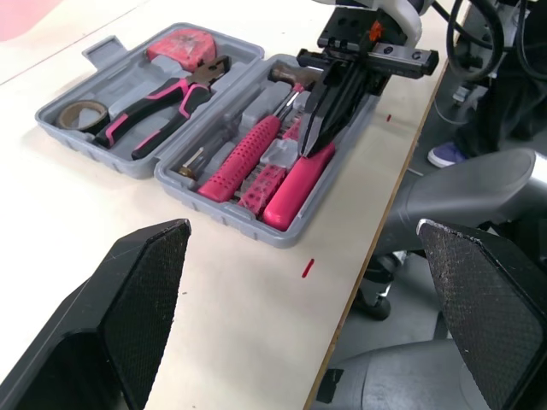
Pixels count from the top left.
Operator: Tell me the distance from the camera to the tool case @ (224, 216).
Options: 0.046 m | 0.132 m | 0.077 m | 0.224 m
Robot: 0.224 m
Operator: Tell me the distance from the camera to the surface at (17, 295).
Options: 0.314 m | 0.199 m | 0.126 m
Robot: 0.199 m
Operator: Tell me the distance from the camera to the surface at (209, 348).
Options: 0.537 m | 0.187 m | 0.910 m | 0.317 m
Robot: 0.187 m
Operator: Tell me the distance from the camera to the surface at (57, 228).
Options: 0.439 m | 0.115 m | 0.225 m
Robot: 0.225 m
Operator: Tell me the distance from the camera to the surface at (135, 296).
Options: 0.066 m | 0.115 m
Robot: 0.066 m
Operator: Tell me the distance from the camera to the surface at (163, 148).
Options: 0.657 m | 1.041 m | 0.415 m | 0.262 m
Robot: 0.262 m
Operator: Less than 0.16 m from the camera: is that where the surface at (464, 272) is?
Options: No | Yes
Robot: Yes
